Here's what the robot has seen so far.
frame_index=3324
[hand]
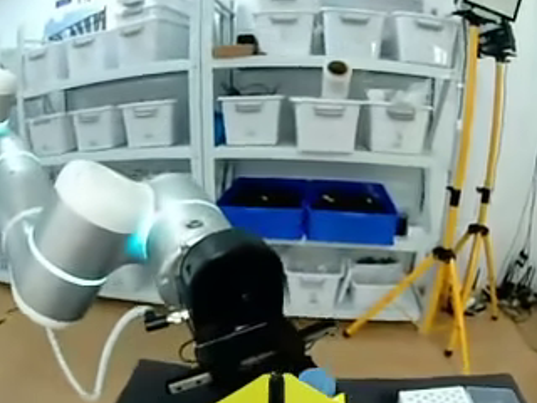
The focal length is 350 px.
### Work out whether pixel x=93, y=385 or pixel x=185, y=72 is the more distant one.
pixel x=185, y=72

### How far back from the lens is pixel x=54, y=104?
approx. 2.09 m

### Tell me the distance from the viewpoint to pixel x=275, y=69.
approx. 1.87 m

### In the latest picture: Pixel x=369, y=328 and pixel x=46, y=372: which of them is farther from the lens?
pixel x=369, y=328

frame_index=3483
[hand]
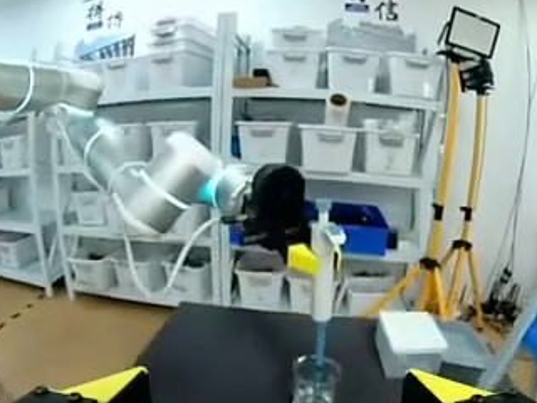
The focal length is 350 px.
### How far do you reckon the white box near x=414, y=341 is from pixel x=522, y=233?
approx. 2.32 m

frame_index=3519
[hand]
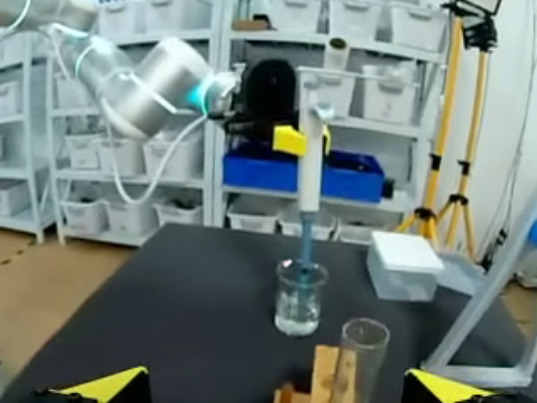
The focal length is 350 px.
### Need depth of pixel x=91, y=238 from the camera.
approx. 2.37 m

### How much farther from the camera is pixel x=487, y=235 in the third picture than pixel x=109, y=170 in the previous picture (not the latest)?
1.68 m

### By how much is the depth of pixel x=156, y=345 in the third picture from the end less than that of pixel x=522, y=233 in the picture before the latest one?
0.46 m

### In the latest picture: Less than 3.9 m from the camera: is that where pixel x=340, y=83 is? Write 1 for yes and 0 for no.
1

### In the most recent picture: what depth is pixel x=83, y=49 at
approx. 0.59 m

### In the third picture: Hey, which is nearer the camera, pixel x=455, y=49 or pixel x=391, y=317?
pixel x=391, y=317

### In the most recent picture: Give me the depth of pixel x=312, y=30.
approx. 1.72 m

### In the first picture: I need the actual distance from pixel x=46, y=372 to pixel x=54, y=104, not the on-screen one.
approx. 1.72 m

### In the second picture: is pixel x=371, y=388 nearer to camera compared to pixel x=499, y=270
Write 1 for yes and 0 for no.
1

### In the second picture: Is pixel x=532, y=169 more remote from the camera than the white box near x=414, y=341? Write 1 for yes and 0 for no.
1

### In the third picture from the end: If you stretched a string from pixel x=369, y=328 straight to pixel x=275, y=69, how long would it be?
approx. 1.52 m

